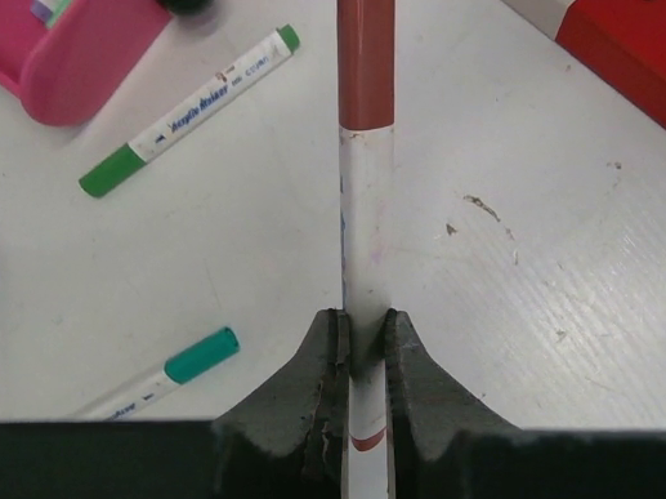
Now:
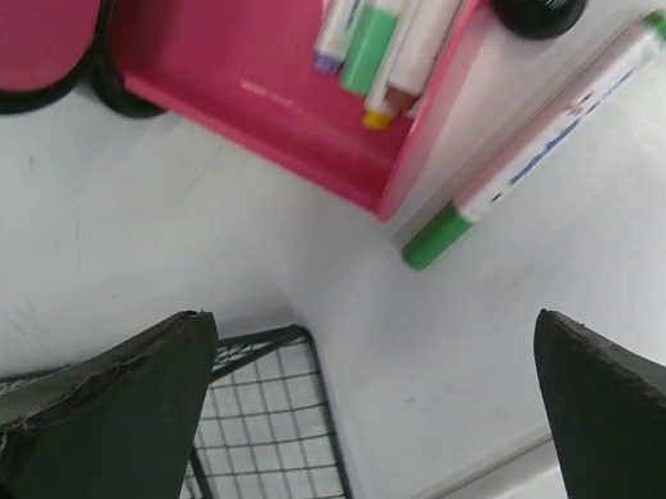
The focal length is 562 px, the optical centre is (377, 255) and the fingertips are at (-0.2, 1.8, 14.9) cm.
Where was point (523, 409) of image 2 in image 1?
[149, 335]
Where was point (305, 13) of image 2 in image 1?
out of view
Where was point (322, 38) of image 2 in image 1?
out of view
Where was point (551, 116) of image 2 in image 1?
[206, 80]
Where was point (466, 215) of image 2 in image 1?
[134, 150]
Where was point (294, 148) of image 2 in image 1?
[9, 70]
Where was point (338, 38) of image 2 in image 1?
out of view
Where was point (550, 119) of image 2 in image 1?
[205, 81]
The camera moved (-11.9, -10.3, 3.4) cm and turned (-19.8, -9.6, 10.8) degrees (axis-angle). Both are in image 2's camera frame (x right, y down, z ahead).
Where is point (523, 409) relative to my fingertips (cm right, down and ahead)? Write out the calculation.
Match in image 1: (149, 335)
Lens distortion: small
With the camera's turn undone = (149, 335) rotated by (19.8, 9.6, -10.8) degrees = (253, 171)
Shift in x = 253 - 523 = -270 px
Pixels from centre = 253 - 377 = -124 px
Depth = (focal length × move right - pixels from centre × move ahead) / shift = (562 × (-11.9) - (-124) × 3.4) / (-270) = (-6687.8 - (-421.6)) / (-270) = -6266.2 / (-270) = 23.2 cm
Right of the camera = (x - centre x) × depth / focal length = (523 - 377) × 23.2 / 562 = 6.0 cm
Down from the camera = (y - centre y) × depth / focal length = (409 - 255) × 23.2 / 562 = 6.4 cm
From the fingertips = (right, down, depth) - fingertips = (6.0, 6.4, 23.2) - (-0.2, 1.8, 14.9) = (6.2, 4.6, 8.3) cm
Would the fingertips close on that exact spot? no
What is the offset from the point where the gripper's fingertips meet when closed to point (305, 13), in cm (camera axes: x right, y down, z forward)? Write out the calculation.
Match in image 1: out of view, so can't triangulate
Estimated depth ≈ 21.3 cm
Right of the camera = (x - centre x) × depth / focal length = (305 - 377) × 21.3 / 562 = -2.7 cm
Down from the camera = (y - centre y) × depth / focal length = (13 - 255) × 21.3 / 562 = -9.2 cm
From the fingertips = (right, down, depth) - fingertips = (-2.7, -9.2, 21.3) - (-0.2, 1.8, 14.9) = (-2.5, -11.0, 6.4) cm
Would the fingertips close on that exact spot? no
